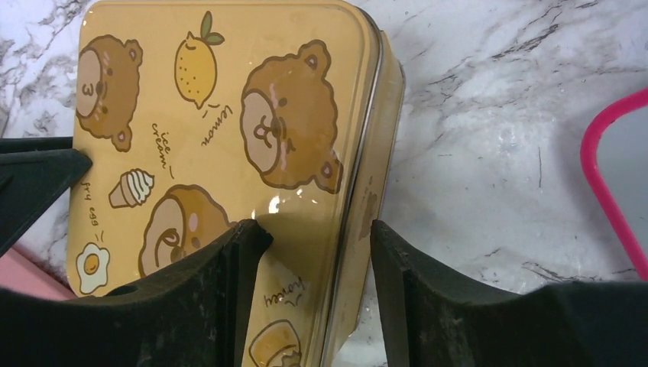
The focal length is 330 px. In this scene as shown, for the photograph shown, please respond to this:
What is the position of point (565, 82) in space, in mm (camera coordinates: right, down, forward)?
(115, -49, 158)

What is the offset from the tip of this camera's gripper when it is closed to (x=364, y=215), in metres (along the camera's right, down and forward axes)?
(0.024, -0.004, 0.011)

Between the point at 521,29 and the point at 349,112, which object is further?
the point at 521,29

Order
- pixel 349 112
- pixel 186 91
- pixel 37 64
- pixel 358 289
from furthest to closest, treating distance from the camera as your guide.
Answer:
pixel 37 64 > pixel 358 289 > pixel 186 91 > pixel 349 112

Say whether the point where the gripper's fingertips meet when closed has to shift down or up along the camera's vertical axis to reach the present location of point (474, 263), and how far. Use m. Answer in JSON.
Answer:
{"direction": "down", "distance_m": 0.023}

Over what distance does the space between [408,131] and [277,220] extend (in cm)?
9.1

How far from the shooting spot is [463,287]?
75mm

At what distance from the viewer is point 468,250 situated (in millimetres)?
180

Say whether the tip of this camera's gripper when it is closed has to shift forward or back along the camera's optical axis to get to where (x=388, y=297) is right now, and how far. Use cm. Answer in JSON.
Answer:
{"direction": "back", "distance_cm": 4.5}

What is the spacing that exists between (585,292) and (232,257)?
3.70 inches

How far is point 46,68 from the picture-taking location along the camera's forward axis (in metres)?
0.295

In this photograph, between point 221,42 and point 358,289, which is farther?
point 358,289

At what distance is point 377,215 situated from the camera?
189 mm

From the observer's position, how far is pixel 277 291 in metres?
0.148

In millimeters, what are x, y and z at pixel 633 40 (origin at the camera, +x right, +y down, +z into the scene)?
(138, -65, 148)

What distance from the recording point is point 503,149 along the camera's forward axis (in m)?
0.170

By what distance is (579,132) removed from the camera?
15.8cm

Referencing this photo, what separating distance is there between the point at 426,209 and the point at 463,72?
0.248 feet

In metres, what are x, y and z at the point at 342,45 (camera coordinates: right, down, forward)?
(0.007, -0.055, 0.130)

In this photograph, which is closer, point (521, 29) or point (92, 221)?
point (521, 29)

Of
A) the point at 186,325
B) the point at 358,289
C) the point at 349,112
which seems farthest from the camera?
the point at 358,289

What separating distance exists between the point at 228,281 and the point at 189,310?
0.095 ft

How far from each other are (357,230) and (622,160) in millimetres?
127

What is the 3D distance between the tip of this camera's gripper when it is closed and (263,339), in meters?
0.057

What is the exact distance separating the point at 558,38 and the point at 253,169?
0.158 meters

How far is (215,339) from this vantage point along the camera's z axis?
0.091 m

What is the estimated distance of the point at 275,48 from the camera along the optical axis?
140 millimetres
